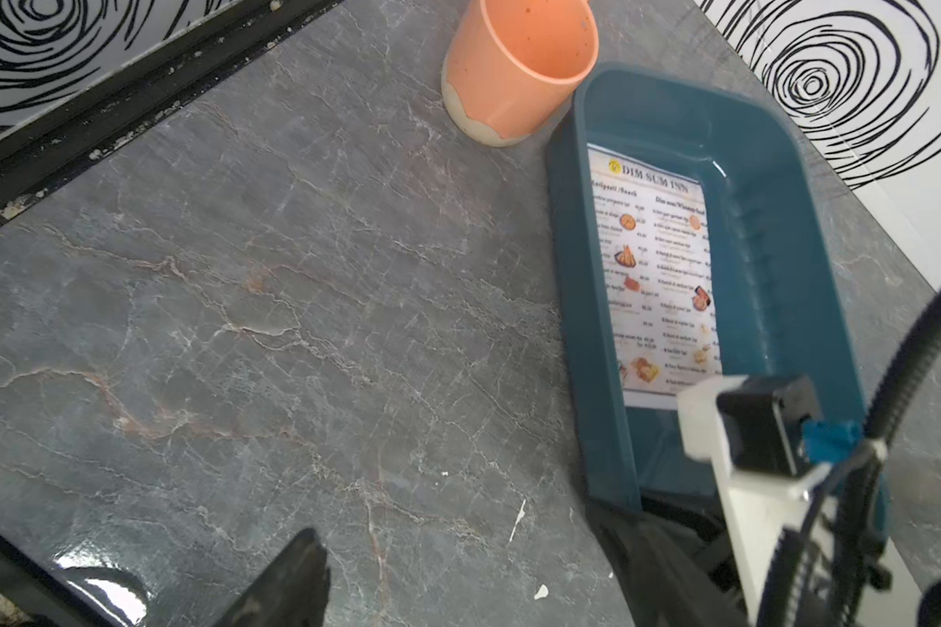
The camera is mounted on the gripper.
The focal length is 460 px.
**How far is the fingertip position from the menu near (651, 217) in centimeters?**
Around 36.6 cm, I'd say.

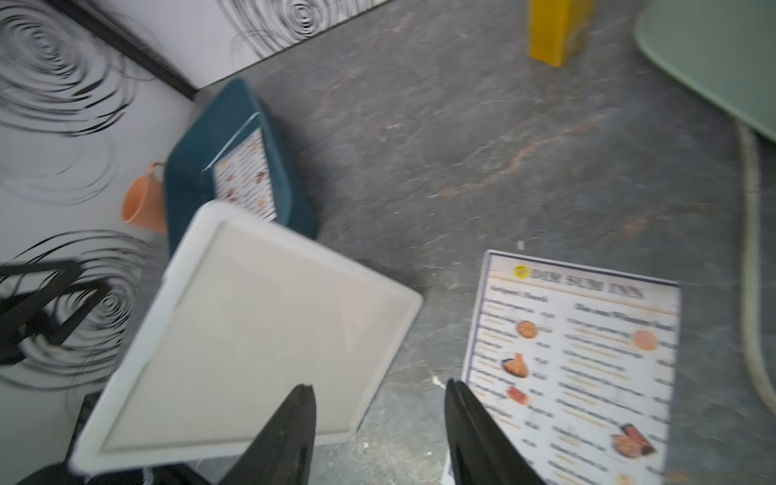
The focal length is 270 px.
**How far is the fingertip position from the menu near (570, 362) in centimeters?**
Around 21.1 cm, I'd say.

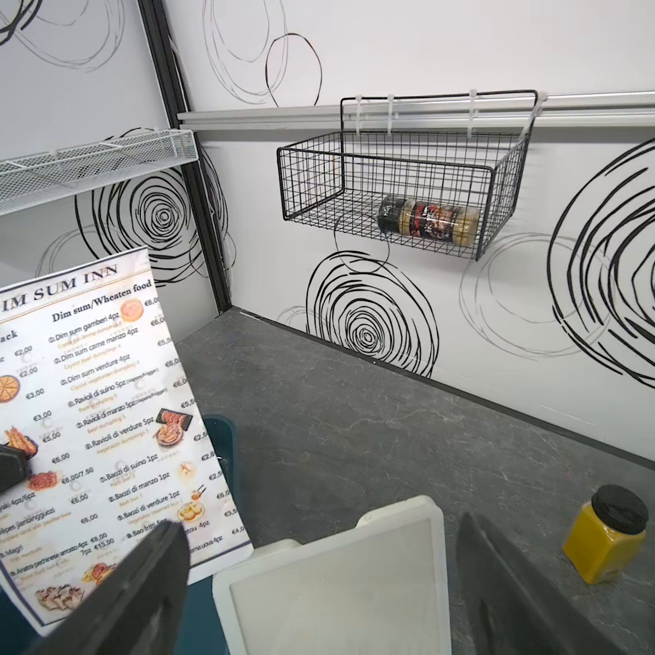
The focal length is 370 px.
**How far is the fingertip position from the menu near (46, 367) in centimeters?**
Around 20.3 cm, I'd say.

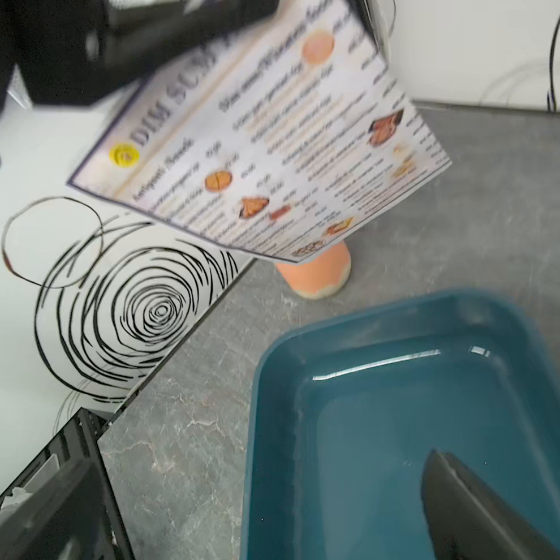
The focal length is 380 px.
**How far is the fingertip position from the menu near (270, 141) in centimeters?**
Around 14.5 cm, I'd say.

